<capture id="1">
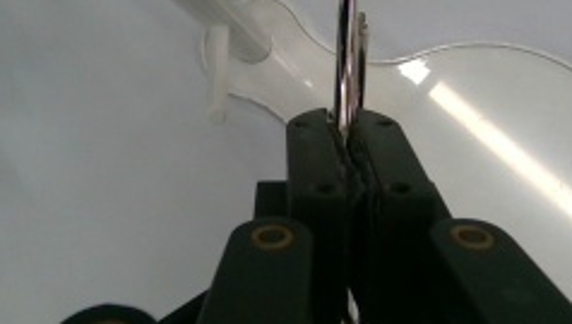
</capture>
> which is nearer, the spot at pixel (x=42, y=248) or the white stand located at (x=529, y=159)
white stand located at (x=529, y=159)
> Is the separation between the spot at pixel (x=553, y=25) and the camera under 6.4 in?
nope
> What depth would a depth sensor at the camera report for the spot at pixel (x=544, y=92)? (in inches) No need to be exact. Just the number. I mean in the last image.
10
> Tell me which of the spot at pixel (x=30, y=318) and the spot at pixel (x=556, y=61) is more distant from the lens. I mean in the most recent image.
spot at pixel (x=30, y=318)
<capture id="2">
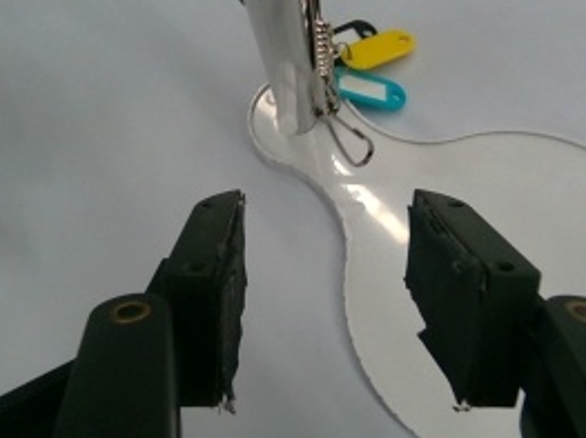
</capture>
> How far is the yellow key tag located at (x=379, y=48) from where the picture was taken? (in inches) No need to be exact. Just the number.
11
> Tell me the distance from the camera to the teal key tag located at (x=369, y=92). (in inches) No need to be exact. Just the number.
11
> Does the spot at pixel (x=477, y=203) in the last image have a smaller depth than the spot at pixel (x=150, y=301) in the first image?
yep
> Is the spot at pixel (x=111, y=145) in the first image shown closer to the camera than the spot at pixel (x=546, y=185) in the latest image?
nope
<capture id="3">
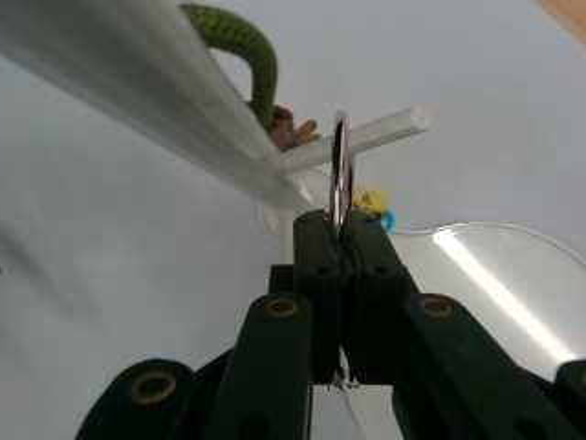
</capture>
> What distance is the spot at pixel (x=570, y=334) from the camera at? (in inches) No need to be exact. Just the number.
9
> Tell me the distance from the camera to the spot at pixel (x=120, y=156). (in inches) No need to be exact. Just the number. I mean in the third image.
12
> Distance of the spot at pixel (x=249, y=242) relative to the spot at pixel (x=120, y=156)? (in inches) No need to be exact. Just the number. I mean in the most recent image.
5
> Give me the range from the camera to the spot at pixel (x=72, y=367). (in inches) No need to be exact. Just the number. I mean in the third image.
12
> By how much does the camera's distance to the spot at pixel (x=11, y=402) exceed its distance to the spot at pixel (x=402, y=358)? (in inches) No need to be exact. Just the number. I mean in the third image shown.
9
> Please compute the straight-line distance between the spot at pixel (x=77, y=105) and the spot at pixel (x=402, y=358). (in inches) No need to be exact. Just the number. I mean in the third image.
13
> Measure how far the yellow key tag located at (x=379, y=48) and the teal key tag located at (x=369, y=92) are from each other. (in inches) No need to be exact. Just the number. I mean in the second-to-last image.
1
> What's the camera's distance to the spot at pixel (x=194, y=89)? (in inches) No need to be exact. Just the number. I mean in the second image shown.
12
